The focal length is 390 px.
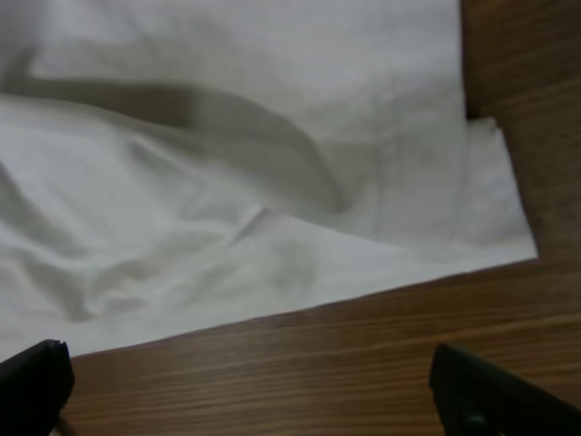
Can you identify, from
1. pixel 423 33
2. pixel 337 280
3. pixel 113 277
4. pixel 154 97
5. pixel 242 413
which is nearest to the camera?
pixel 423 33

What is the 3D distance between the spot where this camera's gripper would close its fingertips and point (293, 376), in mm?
123

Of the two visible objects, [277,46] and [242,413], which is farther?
[242,413]

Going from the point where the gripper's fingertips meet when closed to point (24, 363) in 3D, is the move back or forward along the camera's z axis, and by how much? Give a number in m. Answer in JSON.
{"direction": "back", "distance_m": 0.022}

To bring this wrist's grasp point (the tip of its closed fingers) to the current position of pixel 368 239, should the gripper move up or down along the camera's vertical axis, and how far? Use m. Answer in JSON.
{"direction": "up", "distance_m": 0.026}

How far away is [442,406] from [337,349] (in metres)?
0.102

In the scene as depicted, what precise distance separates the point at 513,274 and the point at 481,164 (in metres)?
0.049

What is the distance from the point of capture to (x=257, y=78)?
142mm

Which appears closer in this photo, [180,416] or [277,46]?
[277,46]

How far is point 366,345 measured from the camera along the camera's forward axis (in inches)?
7.47

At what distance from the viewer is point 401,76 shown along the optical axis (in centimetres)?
13.5

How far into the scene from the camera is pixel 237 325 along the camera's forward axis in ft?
0.649

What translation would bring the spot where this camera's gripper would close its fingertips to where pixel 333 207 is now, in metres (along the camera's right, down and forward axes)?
(0.027, -0.039, 0.066)

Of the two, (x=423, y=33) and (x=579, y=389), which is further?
(x=579, y=389)

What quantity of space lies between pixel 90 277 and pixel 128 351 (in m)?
0.053

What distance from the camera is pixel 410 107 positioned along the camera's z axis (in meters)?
0.139

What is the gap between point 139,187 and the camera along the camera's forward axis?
0.170m

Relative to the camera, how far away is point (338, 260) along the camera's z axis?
0.559 ft

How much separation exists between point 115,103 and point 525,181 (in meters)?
0.158

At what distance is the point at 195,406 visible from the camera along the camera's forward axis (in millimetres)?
233

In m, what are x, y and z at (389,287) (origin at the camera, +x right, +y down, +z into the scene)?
(0.042, 0.030, 0.173)

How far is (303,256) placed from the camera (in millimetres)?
172

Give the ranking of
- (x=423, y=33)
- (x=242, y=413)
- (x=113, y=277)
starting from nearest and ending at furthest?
(x=423, y=33) → (x=113, y=277) → (x=242, y=413)

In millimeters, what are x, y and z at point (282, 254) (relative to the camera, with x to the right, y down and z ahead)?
(-4, 16, 173)

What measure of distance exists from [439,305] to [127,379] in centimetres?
18.5

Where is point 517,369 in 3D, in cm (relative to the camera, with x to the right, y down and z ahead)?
(9.9, 6.7, 18.2)

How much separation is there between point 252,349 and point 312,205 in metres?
0.090
